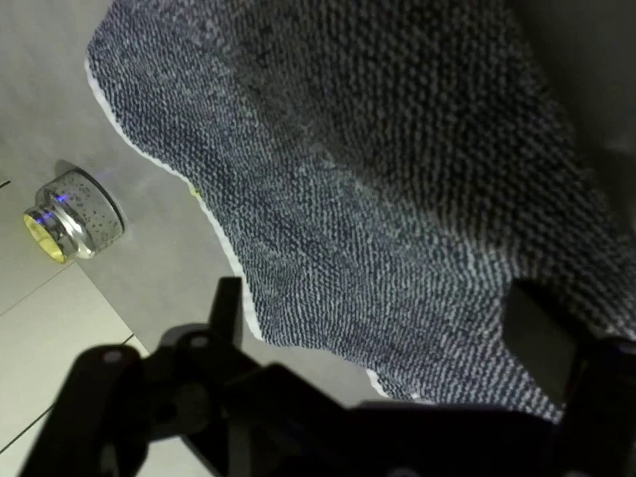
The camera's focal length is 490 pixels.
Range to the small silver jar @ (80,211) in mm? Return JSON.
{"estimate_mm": 433}
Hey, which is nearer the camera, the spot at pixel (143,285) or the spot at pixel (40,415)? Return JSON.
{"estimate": "spot at pixel (143,285)"}
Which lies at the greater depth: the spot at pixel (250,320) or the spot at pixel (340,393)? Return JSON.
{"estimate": "spot at pixel (340,393)"}
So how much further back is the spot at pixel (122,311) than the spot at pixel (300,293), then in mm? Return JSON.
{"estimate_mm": 383}
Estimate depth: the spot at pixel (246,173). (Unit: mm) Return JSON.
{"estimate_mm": 249}
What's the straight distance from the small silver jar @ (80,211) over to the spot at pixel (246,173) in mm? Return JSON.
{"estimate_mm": 258}
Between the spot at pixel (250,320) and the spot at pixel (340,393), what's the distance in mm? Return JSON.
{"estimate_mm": 126}
